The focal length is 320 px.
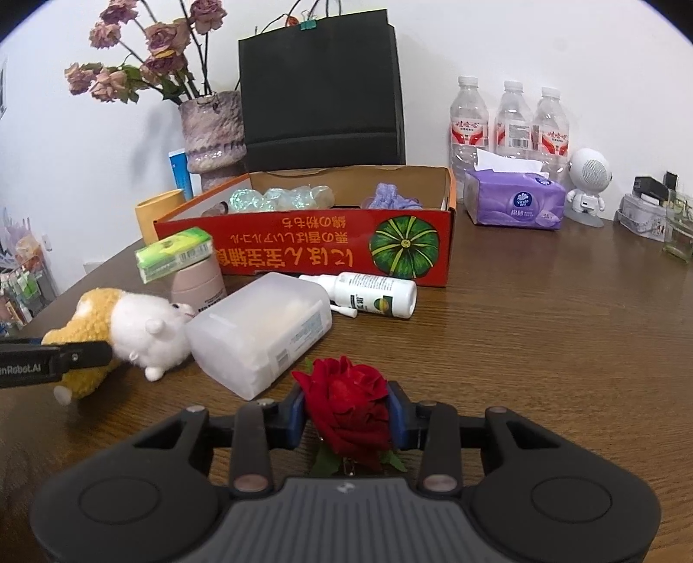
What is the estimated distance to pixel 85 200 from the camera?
2.657 ft

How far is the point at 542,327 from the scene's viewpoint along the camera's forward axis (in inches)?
8.70

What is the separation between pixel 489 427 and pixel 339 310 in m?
0.183

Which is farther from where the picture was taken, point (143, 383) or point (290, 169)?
point (290, 169)

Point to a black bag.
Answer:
[320,90]

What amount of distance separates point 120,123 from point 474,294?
97.4 cm

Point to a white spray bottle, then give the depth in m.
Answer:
[372, 294], 0.237 m

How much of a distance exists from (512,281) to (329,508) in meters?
0.291

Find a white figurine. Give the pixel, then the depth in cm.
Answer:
[587,184], 39.6 cm

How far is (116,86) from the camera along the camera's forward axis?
0.340 meters

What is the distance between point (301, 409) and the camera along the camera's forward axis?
11.3 cm

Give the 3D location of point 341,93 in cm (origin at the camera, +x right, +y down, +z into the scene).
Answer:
(-0.8, -32.0, 39.2)

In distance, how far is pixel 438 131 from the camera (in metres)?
0.491

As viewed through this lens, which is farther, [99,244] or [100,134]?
[99,244]

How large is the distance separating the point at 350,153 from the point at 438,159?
0.603 feet

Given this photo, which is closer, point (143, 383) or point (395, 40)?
point (143, 383)

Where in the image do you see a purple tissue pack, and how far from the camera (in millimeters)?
(516, 198), 374 millimeters

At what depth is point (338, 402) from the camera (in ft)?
0.393

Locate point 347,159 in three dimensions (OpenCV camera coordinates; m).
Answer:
(0.001, -0.231, 0.449)

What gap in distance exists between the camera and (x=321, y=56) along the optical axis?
364mm

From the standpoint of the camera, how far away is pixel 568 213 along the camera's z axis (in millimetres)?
447

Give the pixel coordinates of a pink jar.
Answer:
[199, 284]

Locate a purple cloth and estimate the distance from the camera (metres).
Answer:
[391,194], 0.415 metres
